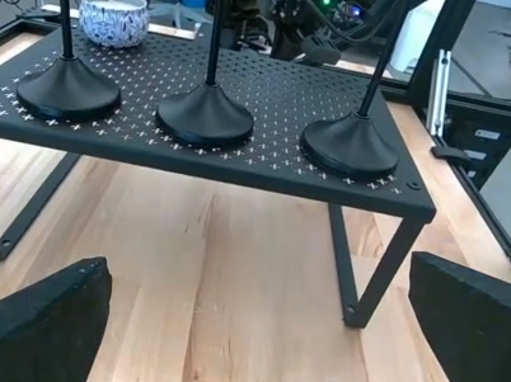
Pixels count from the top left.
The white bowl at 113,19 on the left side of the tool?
Yes.
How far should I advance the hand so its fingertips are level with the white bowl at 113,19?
11.4 inches in the pointing direction.
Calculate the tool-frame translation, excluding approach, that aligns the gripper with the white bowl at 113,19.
Move 4.3 inches left and 3.3 inches up.
